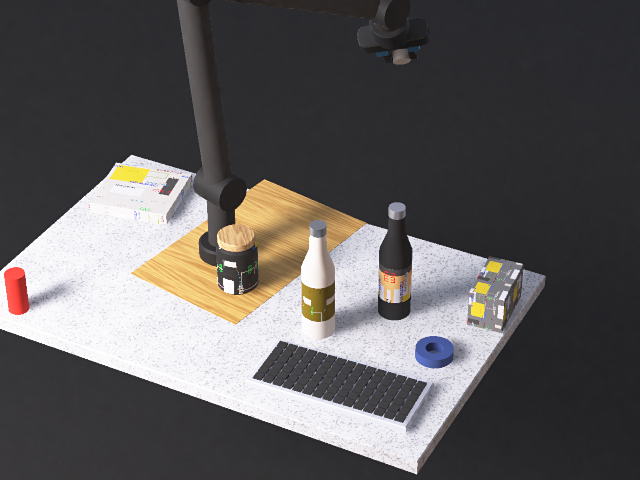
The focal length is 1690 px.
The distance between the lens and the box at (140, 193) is 3.4 m.
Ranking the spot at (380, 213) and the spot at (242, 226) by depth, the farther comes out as the spot at (380, 213).
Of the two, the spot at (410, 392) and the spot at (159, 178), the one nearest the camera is the spot at (410, 392).
